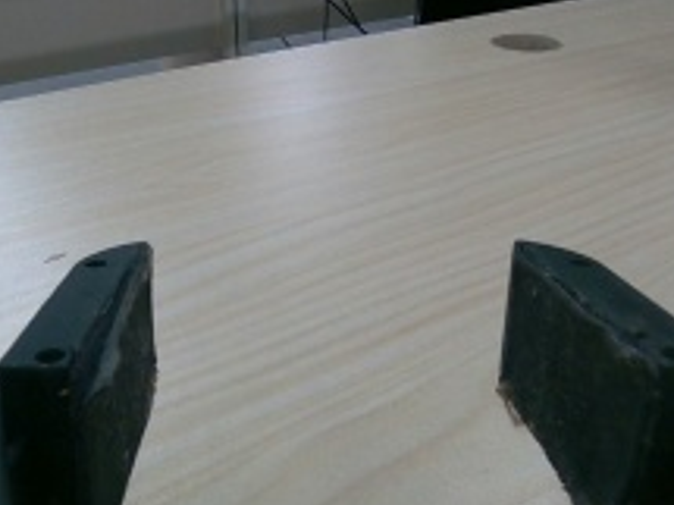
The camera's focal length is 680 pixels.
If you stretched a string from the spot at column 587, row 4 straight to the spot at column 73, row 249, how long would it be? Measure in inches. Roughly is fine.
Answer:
Approx. 21 in.
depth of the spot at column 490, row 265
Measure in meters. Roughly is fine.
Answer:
Approx. 0.24 m.
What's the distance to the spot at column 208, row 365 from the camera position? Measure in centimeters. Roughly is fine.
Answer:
Approx. 20 cm.
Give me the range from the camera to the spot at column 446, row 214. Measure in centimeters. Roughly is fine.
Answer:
Approx. 28 cm.
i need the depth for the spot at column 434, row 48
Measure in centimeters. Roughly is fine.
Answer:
Approx. 49 cm.
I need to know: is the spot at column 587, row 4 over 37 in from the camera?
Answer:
Nope.
